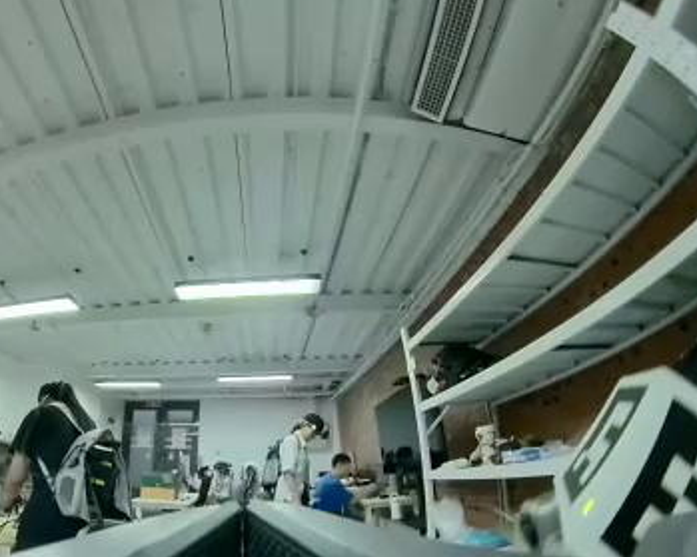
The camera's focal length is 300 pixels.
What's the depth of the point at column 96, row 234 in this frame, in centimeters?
I'd estimate 192.5 centimeters.
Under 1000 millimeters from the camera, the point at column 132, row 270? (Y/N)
N
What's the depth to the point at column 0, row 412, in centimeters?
About 214.7 centimeters from the camera.
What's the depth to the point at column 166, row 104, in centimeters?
That's 144.1 centimeters.
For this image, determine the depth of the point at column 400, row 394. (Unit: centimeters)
About 274.0 centimeters from the camera.
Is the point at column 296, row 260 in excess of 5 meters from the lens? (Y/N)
N
